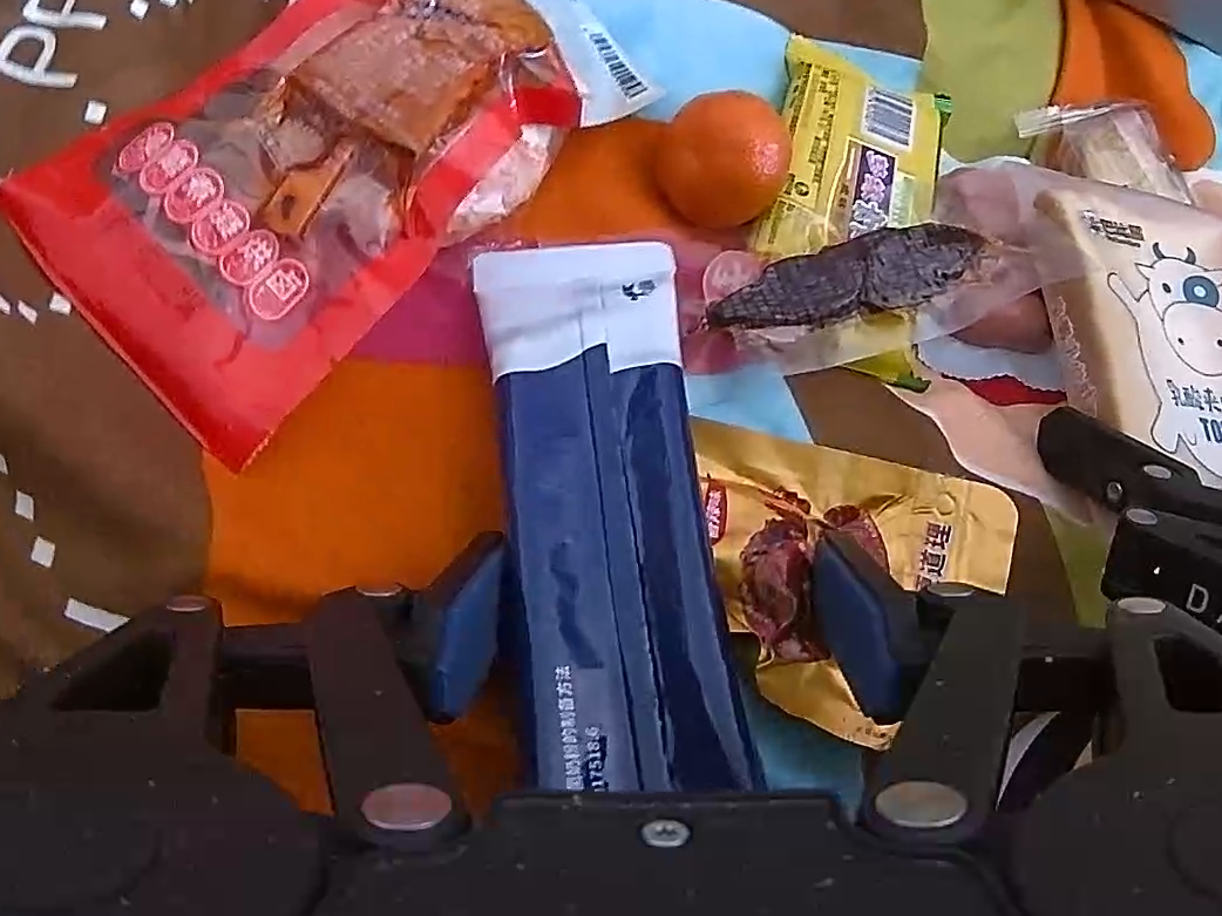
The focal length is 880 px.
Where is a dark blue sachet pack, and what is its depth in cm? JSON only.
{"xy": [604, 509], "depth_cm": 13.9}
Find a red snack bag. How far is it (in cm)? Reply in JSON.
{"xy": [282, 204], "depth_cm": 16.2}
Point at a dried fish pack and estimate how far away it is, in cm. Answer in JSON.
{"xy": [850, 286], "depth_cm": 22.0}
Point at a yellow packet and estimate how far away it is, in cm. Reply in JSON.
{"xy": [862, 146], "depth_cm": 25.2}
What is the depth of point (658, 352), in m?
0.162
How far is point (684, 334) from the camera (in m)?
0.208
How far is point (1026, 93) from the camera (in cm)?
29.4
